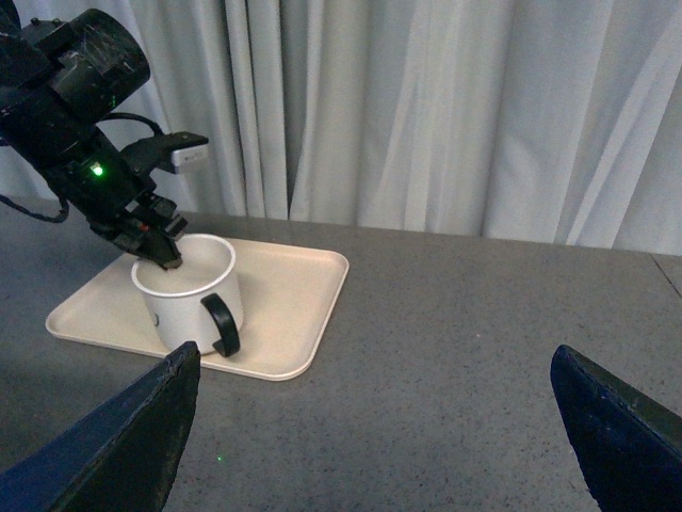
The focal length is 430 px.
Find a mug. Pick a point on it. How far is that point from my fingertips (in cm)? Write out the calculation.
Where the fingertips would meet: pixel (374, 356), depth ≈ 10.0 cm
Mug: pixel (193, 299), depth ≈ 37.9 cm
Forward = object depth − fingertip depth = 37.9 − 10.0 = 27.9 cm
Right of the fingertips ≈ -14.0 cm
Down from the fingertips ≈ 1.2 cm
Straight-line distance = √(forward² + right² + down²) = √(27.9² + (-14.0)² + 1.2²) = 31.2 cm
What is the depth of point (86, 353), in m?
0.439
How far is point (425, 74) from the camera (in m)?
0.506
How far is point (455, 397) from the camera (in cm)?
38.7
